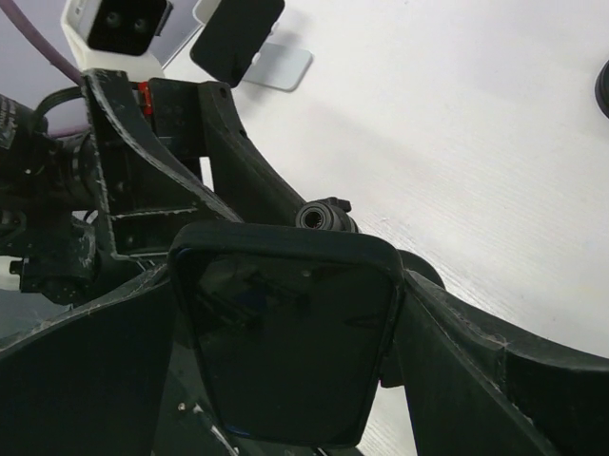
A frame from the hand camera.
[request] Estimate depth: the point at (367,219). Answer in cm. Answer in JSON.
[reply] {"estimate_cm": 45.8}
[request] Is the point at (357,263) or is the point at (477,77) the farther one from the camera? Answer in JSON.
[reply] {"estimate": "point at (477,77)"}
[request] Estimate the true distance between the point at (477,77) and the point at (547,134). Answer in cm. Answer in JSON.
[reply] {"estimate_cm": 10.4}
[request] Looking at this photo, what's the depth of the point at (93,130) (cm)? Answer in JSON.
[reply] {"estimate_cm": 19.1}
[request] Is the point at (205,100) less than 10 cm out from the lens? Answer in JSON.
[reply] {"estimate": false}
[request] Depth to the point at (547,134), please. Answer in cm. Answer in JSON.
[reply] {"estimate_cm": 42.7}
